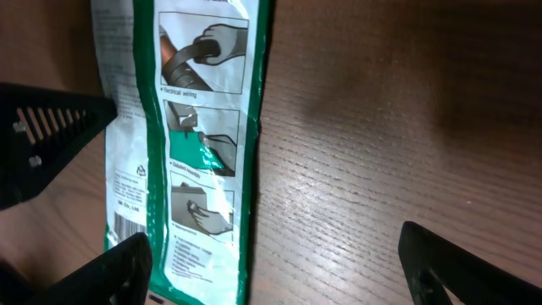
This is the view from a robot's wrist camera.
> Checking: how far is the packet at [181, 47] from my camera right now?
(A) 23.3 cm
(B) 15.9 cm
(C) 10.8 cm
(B)
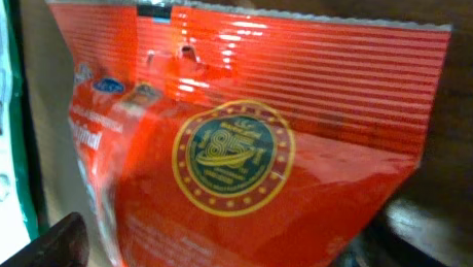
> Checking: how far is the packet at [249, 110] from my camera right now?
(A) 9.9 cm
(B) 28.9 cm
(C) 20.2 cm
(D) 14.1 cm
(A)
